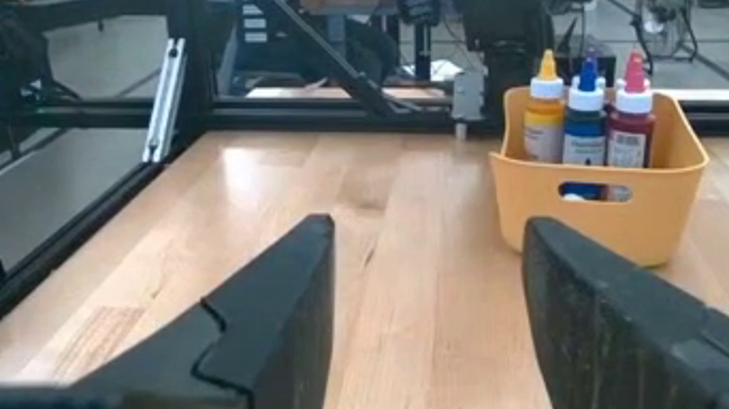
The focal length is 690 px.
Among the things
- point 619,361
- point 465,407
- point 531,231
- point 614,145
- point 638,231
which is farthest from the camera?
point 614,145

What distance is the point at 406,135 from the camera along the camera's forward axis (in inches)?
29.86

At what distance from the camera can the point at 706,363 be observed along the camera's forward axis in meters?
0.06

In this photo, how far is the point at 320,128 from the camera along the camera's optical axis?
0.78 meters

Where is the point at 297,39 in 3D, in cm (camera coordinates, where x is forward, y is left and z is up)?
(74.1, 7.3, 18.0)

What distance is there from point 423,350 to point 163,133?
1.386ft

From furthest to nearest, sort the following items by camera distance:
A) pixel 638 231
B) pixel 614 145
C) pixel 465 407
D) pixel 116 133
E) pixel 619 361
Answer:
1. pixel 116 133
2. pixel 614 145
3. pixel 638 231
4. pixel 465 407
5. pixel 619 361

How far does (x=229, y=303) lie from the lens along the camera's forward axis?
76 millimetres

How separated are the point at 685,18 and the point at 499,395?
14.492 ft

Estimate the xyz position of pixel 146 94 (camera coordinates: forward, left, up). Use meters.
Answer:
(0.847, 0.270, 0.136)

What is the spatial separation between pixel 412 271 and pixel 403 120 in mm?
307

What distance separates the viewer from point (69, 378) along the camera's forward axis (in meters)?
0.39

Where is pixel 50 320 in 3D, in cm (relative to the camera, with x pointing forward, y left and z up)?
(44.7, 20.0, -7.3)

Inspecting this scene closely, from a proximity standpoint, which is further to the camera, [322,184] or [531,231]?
[322,184]

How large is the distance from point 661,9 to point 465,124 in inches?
161.57

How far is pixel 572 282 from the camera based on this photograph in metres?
0.09

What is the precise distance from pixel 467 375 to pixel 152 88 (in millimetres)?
608

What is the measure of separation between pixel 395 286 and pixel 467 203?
0.15 meters

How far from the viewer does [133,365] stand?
0.211ft

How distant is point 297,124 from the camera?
0.79m

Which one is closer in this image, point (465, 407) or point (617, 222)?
point (465, 407)

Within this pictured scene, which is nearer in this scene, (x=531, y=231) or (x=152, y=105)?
(x=531, y=231)

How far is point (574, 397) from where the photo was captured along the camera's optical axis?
89 mm
